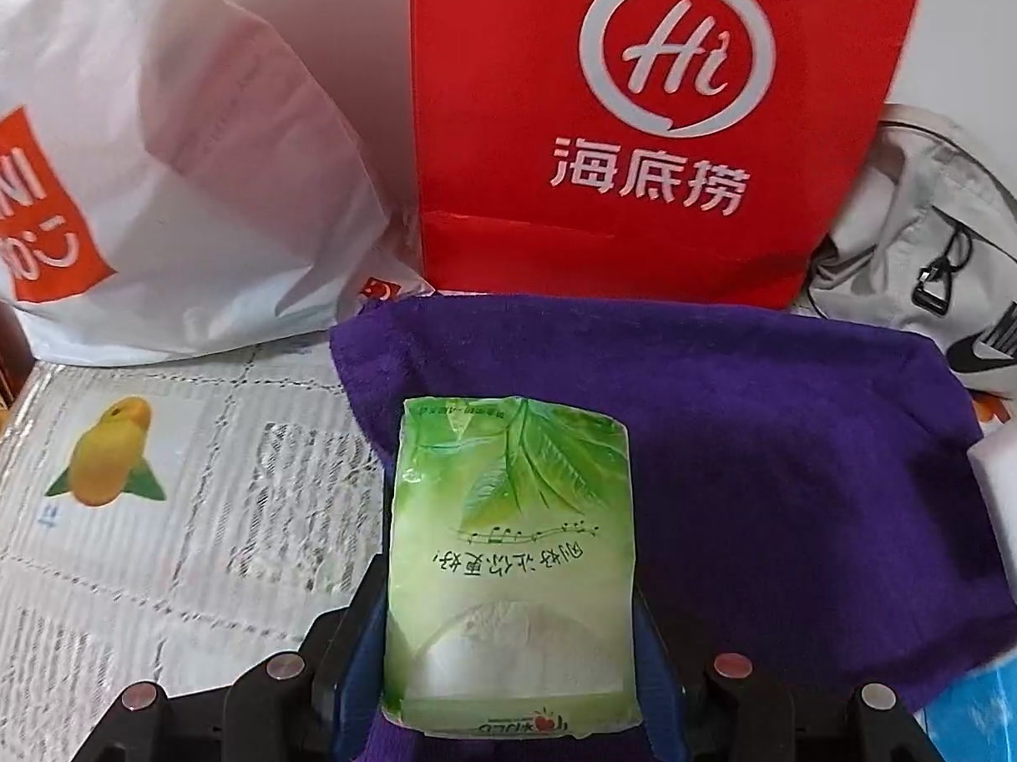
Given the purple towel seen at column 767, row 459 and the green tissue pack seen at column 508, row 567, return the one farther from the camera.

I think the purple towel.

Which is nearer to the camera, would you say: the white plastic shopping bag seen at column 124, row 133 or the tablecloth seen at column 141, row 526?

The closer one is the white plastic shopping bag.

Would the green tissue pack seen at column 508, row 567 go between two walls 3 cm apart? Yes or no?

no

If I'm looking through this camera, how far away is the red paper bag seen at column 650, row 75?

Roughly 17.1 cm.

